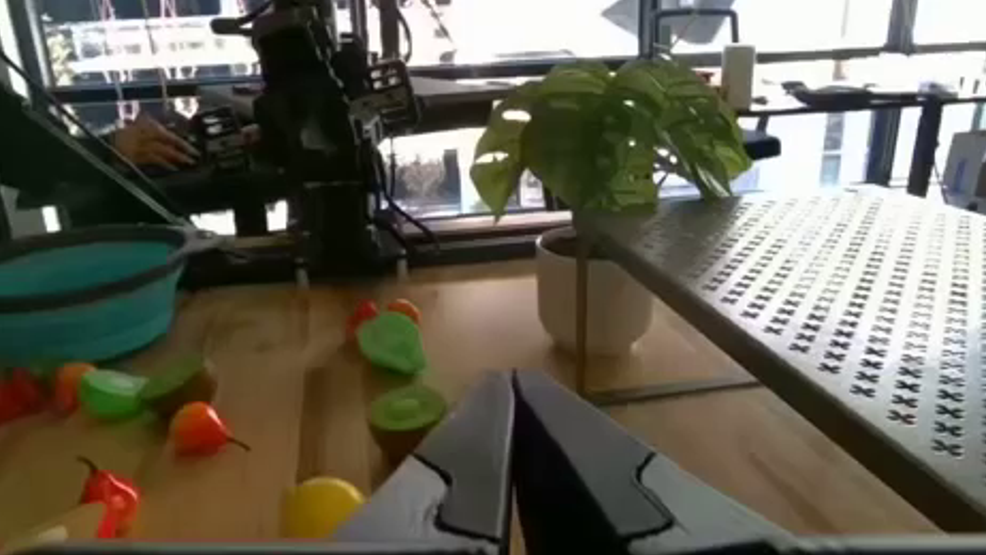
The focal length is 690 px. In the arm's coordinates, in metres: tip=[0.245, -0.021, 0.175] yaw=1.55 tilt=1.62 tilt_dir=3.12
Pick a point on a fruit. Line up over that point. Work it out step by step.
Fruit: at (323, 500)
Going straight down, the gripper lands: below the image
Error right in the image ~ -0.083 m
Error up in the image ~ 0.185 m
Image right, in the arm's axes = (cos(yaw), sin(yaw)) = (cos(1.55), sin(1.55)) = (0.021, 1.000)
Image up, in the arm's axes = (-sin(yaw), cos(yaw)) = (-1.000, 0.021)
Move = error right * image right + error up * image up = -0.083 * (0.021, 1.000) + 0.185 * (-1.000, 0.021) = (-0.187, -0.079) m
Goal = tip + move = (0.245, -0.021) + (-0.187, -0.079) = (0.058, -0.100) m
Length of the move = sqrt((-0.187)**2 + (-0.079)**2) = 0.203 m
Lined up already (within 0.02 m)? 0.203 >= 0.02, so no
